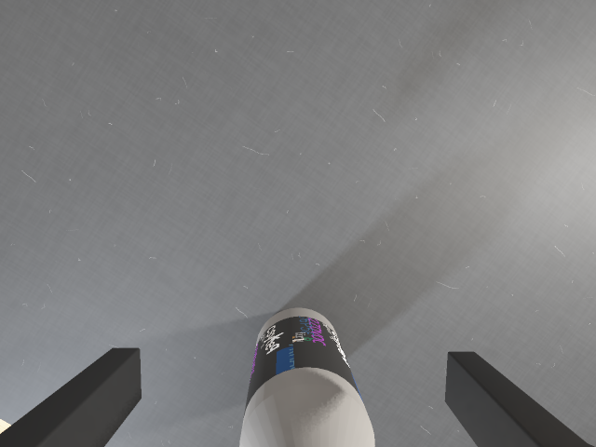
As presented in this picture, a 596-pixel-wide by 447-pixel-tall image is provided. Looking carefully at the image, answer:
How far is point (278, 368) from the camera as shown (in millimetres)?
143

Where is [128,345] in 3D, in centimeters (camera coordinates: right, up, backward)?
(-11.2, -8.0, -20.7)

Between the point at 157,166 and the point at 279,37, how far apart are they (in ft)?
0.361

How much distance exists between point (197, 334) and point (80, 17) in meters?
0.208

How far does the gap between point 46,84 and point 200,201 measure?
0.375ft

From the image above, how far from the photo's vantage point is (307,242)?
8.15 inches

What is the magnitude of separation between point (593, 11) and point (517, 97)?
0.235ft

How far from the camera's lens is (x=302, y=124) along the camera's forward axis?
0.199 metres

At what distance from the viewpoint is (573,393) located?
0.228m

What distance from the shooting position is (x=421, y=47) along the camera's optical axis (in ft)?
0.652

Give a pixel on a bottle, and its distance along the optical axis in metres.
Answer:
[303,387], 0.126 metres

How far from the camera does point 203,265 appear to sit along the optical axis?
0.205 meters

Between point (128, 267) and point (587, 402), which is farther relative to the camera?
point (587, 402)

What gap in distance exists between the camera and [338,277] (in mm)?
210

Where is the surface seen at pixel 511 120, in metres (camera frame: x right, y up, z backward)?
(0.140, 0.067, -0.206)

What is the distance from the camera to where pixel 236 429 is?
217mm

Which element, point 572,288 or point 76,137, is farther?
point 572,288
